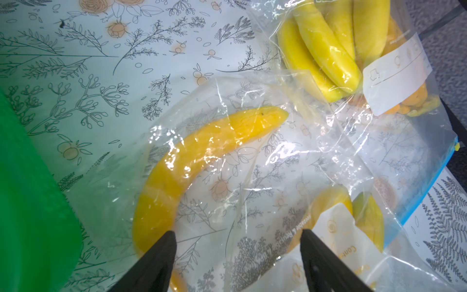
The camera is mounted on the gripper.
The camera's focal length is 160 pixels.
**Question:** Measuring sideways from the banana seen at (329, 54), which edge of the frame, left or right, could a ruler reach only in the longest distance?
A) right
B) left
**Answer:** B)

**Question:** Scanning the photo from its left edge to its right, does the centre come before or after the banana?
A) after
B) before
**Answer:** B)

